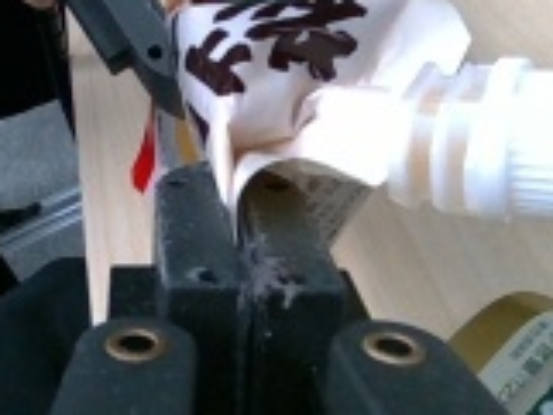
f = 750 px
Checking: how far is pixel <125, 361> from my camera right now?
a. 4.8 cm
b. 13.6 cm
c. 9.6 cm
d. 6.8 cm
d.
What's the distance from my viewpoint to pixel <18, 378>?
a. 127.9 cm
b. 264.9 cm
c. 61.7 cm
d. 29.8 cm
d.
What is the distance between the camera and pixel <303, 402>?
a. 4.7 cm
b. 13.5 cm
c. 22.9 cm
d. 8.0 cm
d.
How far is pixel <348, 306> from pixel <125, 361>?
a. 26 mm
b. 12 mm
a.
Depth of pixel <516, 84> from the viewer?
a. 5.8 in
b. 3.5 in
b.
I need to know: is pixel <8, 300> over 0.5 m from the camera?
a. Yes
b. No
b.
